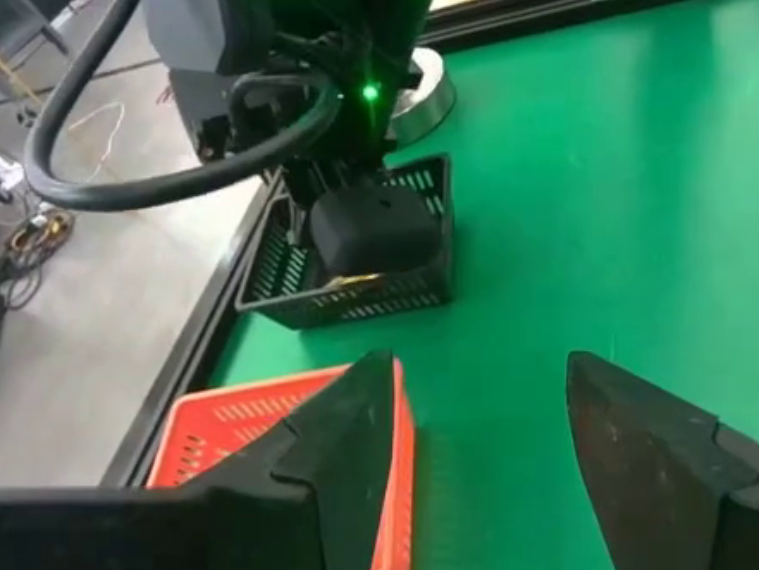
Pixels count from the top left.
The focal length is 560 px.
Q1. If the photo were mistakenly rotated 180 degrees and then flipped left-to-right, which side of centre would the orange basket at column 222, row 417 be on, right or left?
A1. left

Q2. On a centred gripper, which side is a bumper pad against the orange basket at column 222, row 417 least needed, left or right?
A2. right

